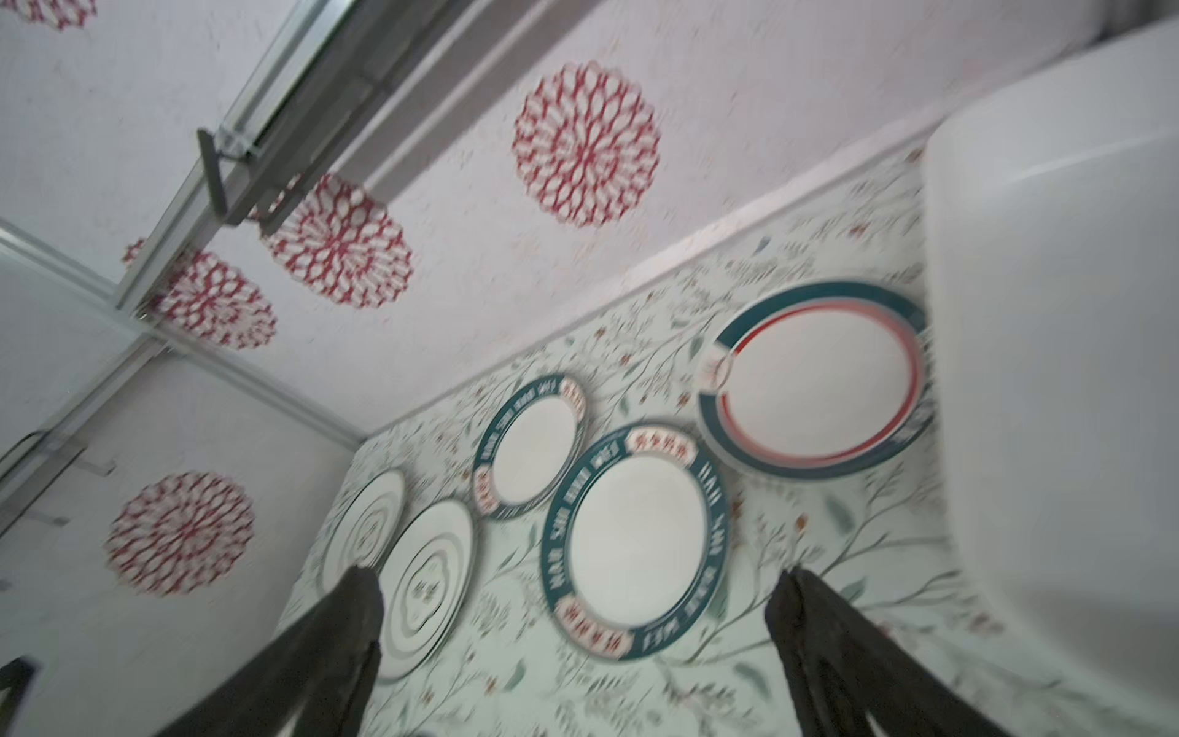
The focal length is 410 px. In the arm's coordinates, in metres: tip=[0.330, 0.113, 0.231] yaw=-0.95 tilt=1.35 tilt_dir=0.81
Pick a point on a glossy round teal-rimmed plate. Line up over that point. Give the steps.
Glossy round teal-rimmed plate: at (636, 523)
Spot straight below the gripper: (864, 731)
Error right in the image ≈ -0.122 m
Error up in the image ≈ 0.140 m
Image right, in the arm's axes = (cos(yaw), sin(yaw)) = (cos(-0.95), sin(-0.95)) = (0.582, -0.813)
Image up, in the arm's axes = (-sin(yaw), cos(yaw)) = (0.813, 0.582)
Move = error right × image right + error up × image up = -0.122 × (0.582, -0.813) + 0.140 × (0.813, 0.582) = (0.043, 0.181) m
Target = tip + move = (0.330, 0.113) + (0.043, 0.181) = (0.373, 0.294) m
Length of the move = √(0.043² + 0.181²) = 0.186 m
Already lined up (within 0.02 m)? 0.186 ≥ 0.02, so no
